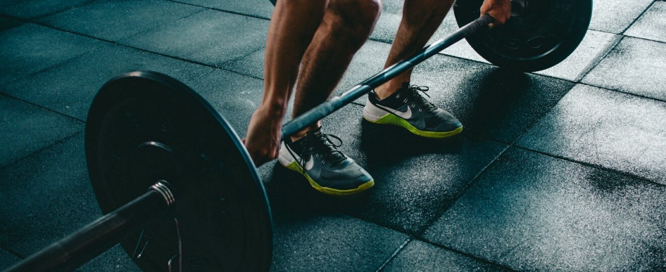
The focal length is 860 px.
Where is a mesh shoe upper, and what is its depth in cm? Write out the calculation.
Location: (326, 161)
Endpoints: (286, 139), (364, 183)
Apparent size = √((364 - 286)² + (183 - 139)²) = 90 px
Physical size ≈ 23.0 cm
Distance from the camera = focal length × physical size / apparent size = 860 × 23.0 / 90 = 219.8 cm
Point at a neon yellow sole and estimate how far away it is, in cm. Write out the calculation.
Location: (412, 128)
Endpoints: (364, 116), (461, 132)
Apparent size = √((461 - 364)² + (132 - 116)²) = 98 px
Physical size ≈ 28.2 cm
Distance from the camera = focal length × physical size / apparent size = 860 × 28.2 / 98 = 247.5 cm
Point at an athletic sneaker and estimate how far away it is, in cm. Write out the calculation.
Location: (411, 113)
Endpoints: (368, 101), (461, 126)
Apparent size = √((461 - 368)² + (126 - 101)²) = 96 px
Physical size ≈ 27.5 cm
Distance from the camera = focal length × physical size / apparent size = 860 × 27.5 / 96 = 246.4 cm
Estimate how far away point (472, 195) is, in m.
2.16
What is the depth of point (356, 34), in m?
2.09
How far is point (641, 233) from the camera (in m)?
2.01
